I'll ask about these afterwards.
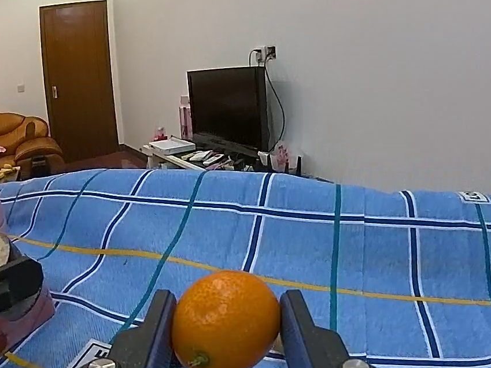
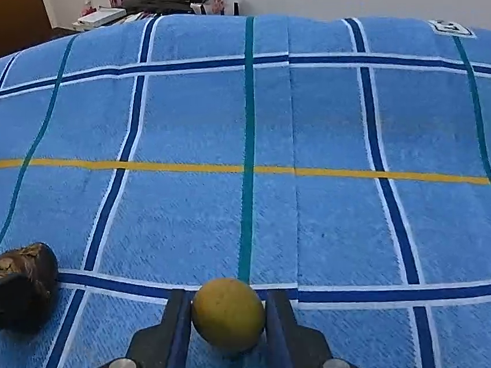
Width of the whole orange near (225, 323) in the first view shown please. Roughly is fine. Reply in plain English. Around 0.04 m across.
